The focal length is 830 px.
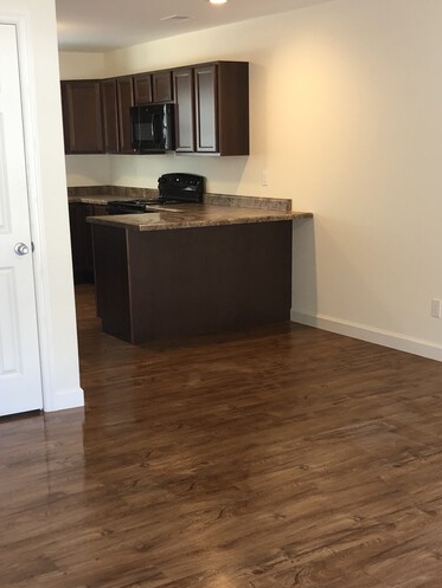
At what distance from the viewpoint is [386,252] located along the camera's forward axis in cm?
606

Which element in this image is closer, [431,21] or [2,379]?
[2,379]

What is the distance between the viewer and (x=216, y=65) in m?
7.08

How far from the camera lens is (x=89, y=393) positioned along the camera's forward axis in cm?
504

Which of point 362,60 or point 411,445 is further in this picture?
point 362,60

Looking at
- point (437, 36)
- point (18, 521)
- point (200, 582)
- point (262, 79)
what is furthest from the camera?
point (262, 79)

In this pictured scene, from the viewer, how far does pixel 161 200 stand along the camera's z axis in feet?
27.9

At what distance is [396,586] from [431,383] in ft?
8.40

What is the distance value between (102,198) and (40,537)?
6602 mm

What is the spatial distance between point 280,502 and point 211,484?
365 millimetres

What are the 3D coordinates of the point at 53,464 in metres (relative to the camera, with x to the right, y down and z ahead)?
(-0.80, 0.82, 3.90)

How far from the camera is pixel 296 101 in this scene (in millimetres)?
6761

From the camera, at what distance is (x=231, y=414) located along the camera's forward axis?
4.58m

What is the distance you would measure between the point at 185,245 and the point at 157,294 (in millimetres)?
440

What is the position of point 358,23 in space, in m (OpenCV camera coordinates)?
(0.98, -1.93, 6.11)

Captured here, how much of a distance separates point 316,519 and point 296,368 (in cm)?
235

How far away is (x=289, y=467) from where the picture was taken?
12.4ft

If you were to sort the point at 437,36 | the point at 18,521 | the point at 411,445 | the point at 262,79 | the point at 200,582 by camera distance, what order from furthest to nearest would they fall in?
the point at 262,79 > the point at 437,36 > the point at 411,445 > the point at 18,521 > the point at 200,582

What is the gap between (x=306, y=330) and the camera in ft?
22.1

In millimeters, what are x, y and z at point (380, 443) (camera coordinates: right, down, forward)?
(799, 745, 4071)

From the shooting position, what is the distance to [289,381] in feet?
17.1

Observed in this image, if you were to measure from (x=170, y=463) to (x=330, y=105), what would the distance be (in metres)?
3.55

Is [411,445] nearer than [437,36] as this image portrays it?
Yes
